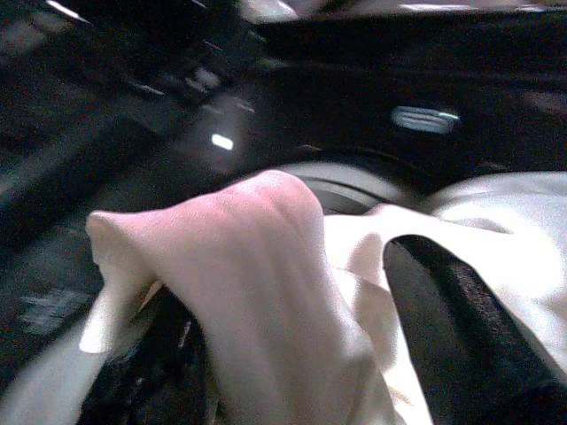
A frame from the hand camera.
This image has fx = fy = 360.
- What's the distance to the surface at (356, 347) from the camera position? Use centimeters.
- 9.8 centimeters.
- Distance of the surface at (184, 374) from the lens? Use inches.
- 2.4 inches.
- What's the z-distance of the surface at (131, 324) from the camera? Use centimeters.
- 6.4 centimeters.
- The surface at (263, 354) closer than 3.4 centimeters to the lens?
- No.
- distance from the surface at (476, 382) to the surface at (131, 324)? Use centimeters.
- 6.0 centimeters.
